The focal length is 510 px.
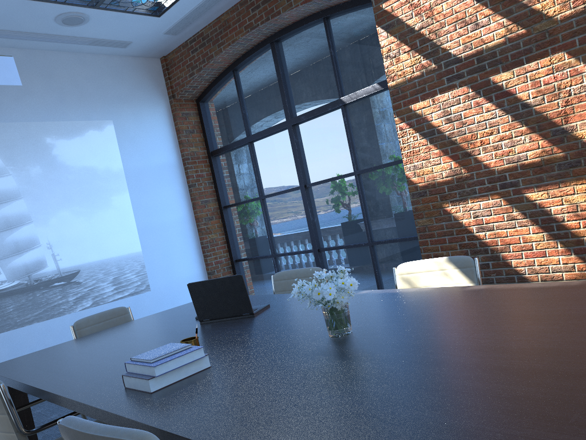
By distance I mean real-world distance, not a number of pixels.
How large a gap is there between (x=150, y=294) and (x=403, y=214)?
359 cm

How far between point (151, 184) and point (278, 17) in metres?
2.87

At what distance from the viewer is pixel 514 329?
6.02 ft

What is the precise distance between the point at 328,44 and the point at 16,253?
4300 mm

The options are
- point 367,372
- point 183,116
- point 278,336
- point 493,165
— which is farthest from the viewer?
point 183,116

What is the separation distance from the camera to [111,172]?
6.73 meters

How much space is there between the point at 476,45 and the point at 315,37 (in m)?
2.30

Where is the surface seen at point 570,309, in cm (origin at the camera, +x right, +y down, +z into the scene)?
(106, 26, 194)

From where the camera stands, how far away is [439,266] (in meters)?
3.17

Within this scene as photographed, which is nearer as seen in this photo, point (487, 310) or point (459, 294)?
point (487, 310)

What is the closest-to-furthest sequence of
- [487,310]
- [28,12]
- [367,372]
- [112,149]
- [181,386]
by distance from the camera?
[367,372]
[181,386]
[487,310]
[28,12]
[112,149]

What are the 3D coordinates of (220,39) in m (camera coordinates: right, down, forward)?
(-0.92, -2.55, 6.44)

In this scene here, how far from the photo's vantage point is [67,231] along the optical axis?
20.5 ft

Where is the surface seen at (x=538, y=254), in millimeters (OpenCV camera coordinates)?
(1998, 117, 4122)

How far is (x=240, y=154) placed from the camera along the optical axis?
287 inches

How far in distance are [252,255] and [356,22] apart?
11.6 ft

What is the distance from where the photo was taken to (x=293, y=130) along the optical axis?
21.0ft

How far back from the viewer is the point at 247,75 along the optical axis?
687cm

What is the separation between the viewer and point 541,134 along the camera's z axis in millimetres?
3943

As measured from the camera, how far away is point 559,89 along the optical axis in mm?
3793

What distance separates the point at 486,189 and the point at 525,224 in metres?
0.43

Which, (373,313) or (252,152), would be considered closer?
(373,313)

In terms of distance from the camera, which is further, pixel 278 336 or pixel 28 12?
pixel 28 12
